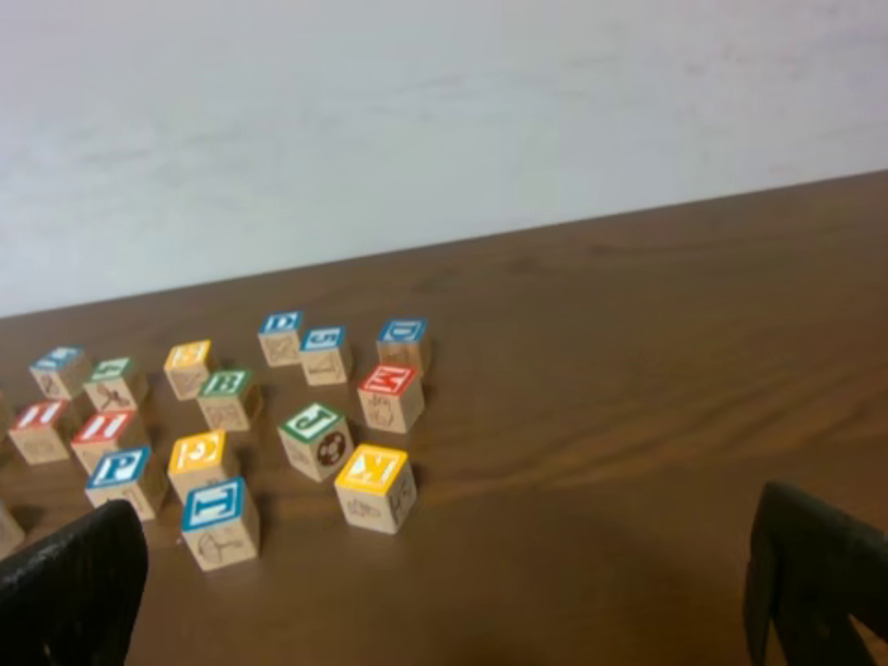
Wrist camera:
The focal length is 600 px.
**Question:** Is the yellow-faced cube at (x=204, y=463) closer to the image's right edge than to its left edge?
**Answer:** no

**Question:** For someone opposite the camera, to bring the block at (x=376, y=481) closer to the yellow-faced cube at (x=204, y=463), should I say move it to your left or right?
**Answer:** right

